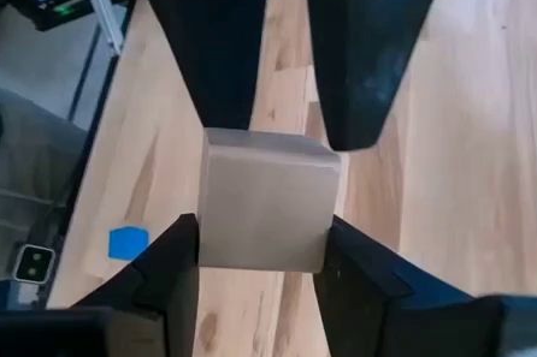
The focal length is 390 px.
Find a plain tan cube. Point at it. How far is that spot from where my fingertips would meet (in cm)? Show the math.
Where the fingertips would meet: at (252, 228), depth ≈ 10.9 cm
Plain tan cube: at (267, 190), depth ≈ 8.8 cm
Ahead = object depth − fingertip depth = 8.8 − 10.9 = -2.1 cm
Right of the fingertips ≈ 0.1 cm
Down from the fingertips ≈ -1.2 cm
Total distance = √(ahead² + right² + down²) = √((-2.1)² + 0.1² + (-1.2)²) = 2.4 cm
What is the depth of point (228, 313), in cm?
34.4
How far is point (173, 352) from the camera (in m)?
0.073
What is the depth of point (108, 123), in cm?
54.6
